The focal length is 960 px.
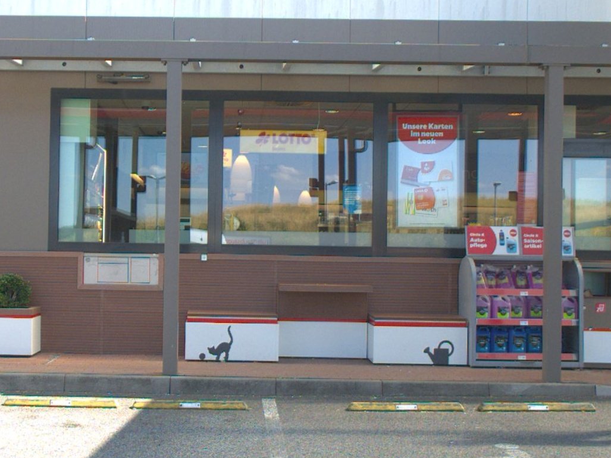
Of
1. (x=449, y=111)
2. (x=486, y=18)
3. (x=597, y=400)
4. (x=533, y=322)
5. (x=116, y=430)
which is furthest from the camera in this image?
(x=449, y=111)

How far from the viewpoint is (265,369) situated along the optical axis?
9.91 m

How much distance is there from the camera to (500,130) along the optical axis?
50.5 feet

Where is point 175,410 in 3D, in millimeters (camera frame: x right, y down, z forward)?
(-1108, 1481, 8155)

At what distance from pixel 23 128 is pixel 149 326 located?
8.43 feet

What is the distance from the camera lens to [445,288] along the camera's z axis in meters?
11.0

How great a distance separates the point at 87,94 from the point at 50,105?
0.44m

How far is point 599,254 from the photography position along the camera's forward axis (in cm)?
1113

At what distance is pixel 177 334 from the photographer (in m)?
9.14

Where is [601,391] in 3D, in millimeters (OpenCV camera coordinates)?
(2753, 1447, 9317)

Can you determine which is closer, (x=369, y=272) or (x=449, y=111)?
(x=369, y=272)

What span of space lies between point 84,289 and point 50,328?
58 cm

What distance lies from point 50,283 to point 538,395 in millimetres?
5272

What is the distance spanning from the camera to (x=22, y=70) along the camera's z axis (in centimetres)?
1062

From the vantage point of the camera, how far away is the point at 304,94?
1090 cm

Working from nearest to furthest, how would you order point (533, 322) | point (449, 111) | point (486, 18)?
point (533, 322)
point (486, 18)
point (449, 111)

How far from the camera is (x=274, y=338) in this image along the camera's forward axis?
10.3 meters

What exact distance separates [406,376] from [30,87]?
5147 millimetres

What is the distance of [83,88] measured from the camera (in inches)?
420

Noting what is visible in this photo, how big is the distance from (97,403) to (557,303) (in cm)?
444

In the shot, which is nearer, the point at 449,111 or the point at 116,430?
the point at 116,430

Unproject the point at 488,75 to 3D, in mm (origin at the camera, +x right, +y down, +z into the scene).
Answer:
(2044, -1649, 11072)

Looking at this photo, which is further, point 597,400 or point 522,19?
point 522,19
